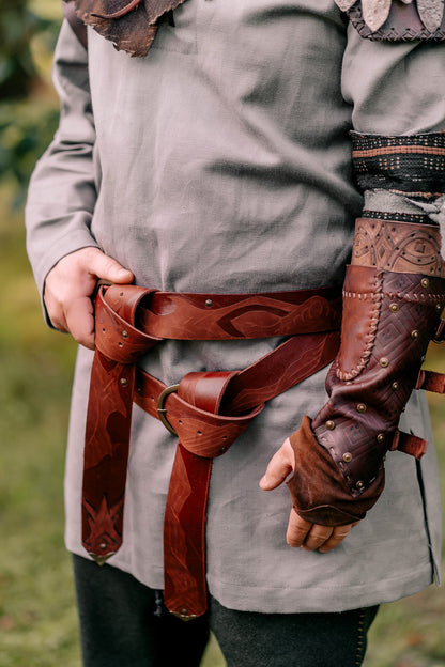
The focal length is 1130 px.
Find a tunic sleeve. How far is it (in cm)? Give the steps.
Position in the image: (64, 167)
Endpoints: (41, 293), (68, 26)
Span in pixels = √((68 − 41)² + (293 − 26)²) = 268 px
Physical span ≈ 37.2 cm
Distance from the camera = focal length × physical span / span in pixels = 1130 × 37.2 / 268 = 156.9 cm
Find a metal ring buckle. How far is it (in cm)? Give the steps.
Position in the image: (163, 409)
Endpoints: (166, 387), (167, 430)
Span in pixels = √((167 − 166)² + (430 − 387)²) = 43 px
Physical span ≈ 5.1 cm
Distance from the camera = focal length × physical span / span in pixels = 1130 × 5.1 / 43 = 134.0 cm
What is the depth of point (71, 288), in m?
1.440
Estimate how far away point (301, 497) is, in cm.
124.1
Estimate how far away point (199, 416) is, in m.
1.304
